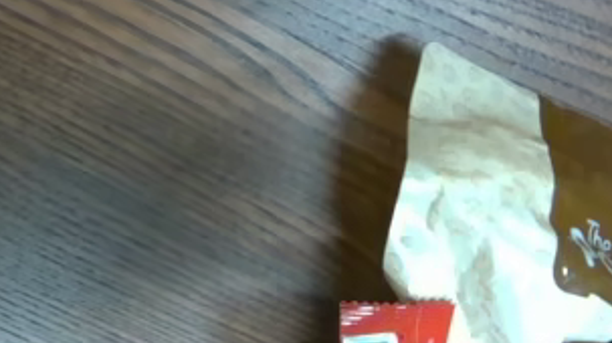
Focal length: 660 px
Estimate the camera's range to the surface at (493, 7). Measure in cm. Around 22.2 cm.
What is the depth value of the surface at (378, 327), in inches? Around 7.6 in.
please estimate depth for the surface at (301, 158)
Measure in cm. Around 22.5 cm.
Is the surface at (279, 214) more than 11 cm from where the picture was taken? Yes.
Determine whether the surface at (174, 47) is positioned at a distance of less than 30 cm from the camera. Yes.
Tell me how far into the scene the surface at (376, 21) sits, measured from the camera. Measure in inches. Around 8.5 in.
